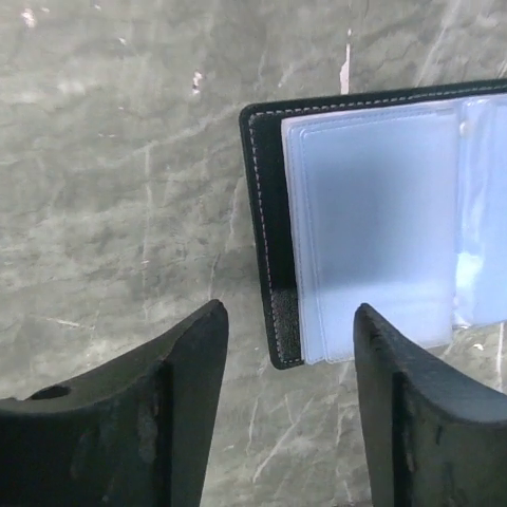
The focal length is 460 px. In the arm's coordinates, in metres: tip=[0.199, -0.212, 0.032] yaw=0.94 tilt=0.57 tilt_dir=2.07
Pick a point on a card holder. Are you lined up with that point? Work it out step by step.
Card holder: at (437, 192)
Spot straight below the gripper: (275, 280)
Error right in the picture ≈ 0.061 m
Error up in the picture ≈ 0.031 m
Picture right, in the arm's axes = (cos(yaw), sin(yaw)) = (cos(0.94), sin(0.94)) = (0.590, 0.808)
Picture up, in the arm's axes = (-sin(yaw), cos(yaw)) = (-0.808, 0.590)
Move = error right × picture right + error up × picture up = 0.061 × (0.590, 0.808) + 0.031 × (-0.808, 0.590) = (0.011, 0.068) m
New position = tip + move = (0.199, -0.212) + (0.011, 0.068) = (0.210, -0.144) m
Distance to move = √(0.011² + 0.068²) = 0.069 m
Lined up (within 0.02 m)? 0.069 ≥ 0.02, so no
